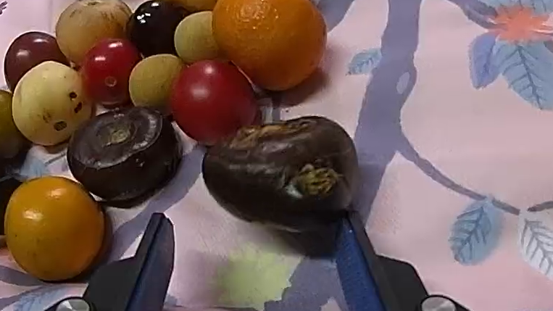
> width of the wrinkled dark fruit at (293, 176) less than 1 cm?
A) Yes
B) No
B
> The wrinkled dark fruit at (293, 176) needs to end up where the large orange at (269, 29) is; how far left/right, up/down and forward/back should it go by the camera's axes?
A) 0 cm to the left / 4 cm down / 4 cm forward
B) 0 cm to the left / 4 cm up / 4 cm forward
B
